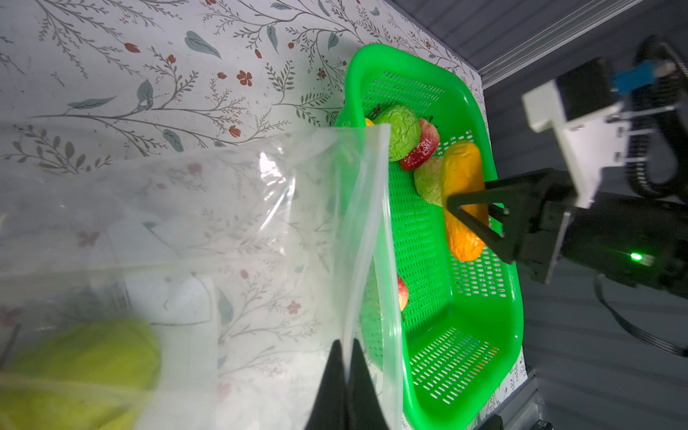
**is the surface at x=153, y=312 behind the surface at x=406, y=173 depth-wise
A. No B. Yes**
A

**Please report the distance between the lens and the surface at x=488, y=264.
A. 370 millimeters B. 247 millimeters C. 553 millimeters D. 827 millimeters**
A

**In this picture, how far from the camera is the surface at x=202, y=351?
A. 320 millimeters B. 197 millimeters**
B

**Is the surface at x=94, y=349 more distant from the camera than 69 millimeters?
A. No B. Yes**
B

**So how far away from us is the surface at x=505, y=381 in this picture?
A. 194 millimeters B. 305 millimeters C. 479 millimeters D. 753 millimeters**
C

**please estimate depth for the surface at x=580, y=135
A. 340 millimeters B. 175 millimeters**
B

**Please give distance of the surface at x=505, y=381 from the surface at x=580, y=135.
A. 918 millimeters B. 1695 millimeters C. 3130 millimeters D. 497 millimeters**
D

